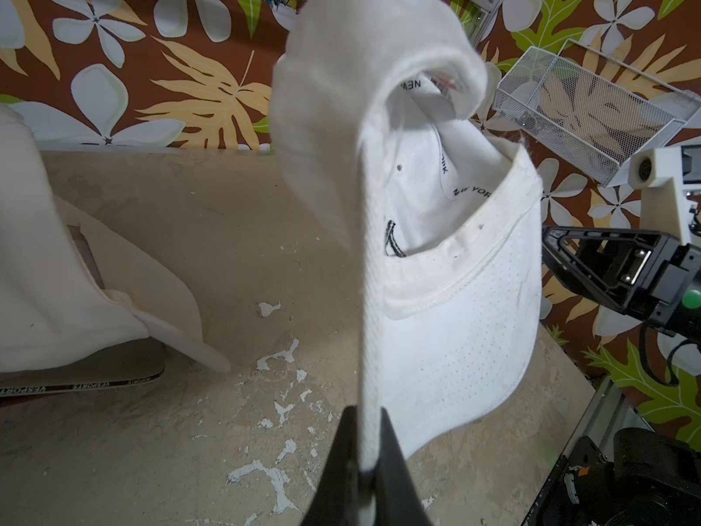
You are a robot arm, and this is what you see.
depth to the point at (460, 343) - 17.0 centimeters
the point at (419, 285) distance to camera - 15.6 centimeters
measured depth of the point at (521, 314) - 17.6 centimeters
measured depth of the point at (599, 402) - 55.3 centimeters
distance between the point at (488, 382) and the point at (599, 402) - 58.0 centimeters
the point at (128, 197) or the point at (488, 382) in front - The point at (488, 382)
